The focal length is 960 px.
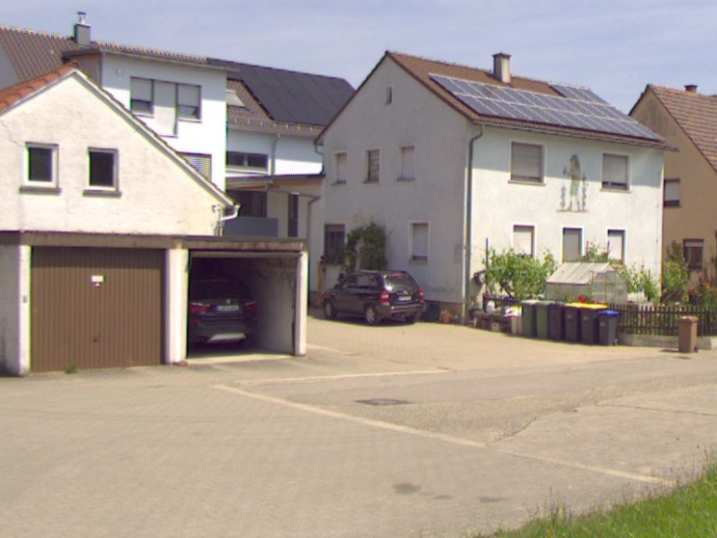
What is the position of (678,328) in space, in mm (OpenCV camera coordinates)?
(8863, 1567, 25662)

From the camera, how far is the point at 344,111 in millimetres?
37190

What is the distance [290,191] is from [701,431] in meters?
27.4

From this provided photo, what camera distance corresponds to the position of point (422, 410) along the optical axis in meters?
14.0

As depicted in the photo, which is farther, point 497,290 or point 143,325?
point 497,290

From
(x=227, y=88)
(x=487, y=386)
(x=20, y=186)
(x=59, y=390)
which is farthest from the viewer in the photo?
(x=227, y=88)

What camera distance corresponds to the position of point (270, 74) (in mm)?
45379

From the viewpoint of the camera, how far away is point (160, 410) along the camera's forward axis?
1378cm

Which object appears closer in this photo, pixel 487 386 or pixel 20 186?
pixel 487 386

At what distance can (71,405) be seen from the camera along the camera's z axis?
14.3m

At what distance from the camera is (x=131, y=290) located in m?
18.9

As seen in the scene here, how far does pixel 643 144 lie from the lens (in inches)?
1430

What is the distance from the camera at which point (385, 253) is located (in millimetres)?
34976

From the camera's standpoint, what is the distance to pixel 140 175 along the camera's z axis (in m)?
25.1

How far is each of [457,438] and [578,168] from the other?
24.6 m

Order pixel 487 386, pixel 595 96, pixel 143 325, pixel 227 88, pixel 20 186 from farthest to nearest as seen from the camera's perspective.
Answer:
pixel 227 88, pixel 595 96, pixel 20 186, pixel 143 325, pixel 487 386

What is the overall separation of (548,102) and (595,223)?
4.71 metres

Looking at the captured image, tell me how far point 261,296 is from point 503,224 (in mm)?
12504

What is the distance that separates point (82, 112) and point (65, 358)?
811 centimetres

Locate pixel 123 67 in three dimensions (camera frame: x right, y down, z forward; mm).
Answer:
(-8698, -7288, 36969)

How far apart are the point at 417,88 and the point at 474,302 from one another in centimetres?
758

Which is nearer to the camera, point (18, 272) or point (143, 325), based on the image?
point (18, 272)

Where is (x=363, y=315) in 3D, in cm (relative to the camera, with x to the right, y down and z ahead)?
(25, 147, 3158)
